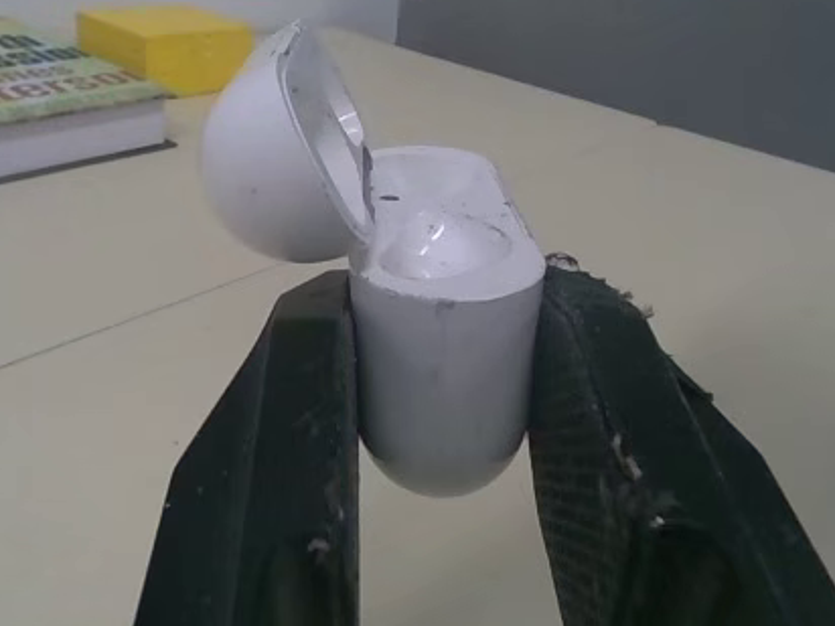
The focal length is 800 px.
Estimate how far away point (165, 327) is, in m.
0.312
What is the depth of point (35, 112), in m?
0.426
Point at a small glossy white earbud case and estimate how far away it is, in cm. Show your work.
Pixel: (446, 264)
Endpoints: (263, 45), (518, 445)
Size in pixels = sqrt((518 - 263)**2 + (445 - 45)**2) = 474 px
Real size ~ 5.1 cm
Distance from the camera = focal length * real size / size in pixels = 800 * 5.1 / 474 = 8.6 cm
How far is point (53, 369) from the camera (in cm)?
28.1
